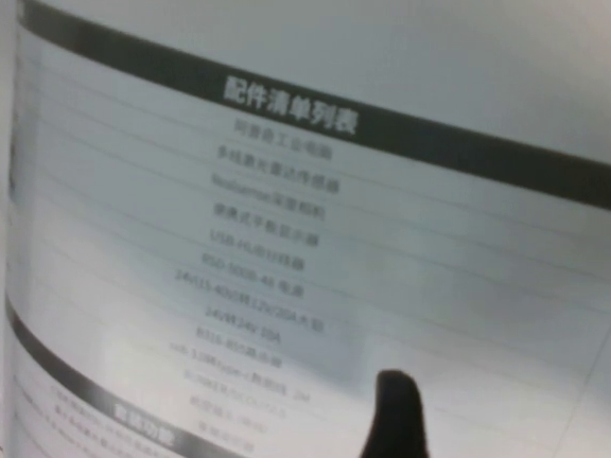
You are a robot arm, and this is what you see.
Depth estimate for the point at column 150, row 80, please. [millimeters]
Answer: Somewhere near 122 mm.
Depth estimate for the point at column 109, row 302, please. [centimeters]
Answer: It's roughly 14 cm from the lens.
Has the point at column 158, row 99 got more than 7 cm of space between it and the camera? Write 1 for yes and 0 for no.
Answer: 1
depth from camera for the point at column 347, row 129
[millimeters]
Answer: That's 108 mm.
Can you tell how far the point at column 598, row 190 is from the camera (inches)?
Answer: Depth: 4 in.
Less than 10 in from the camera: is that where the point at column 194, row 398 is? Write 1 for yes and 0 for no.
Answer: 1
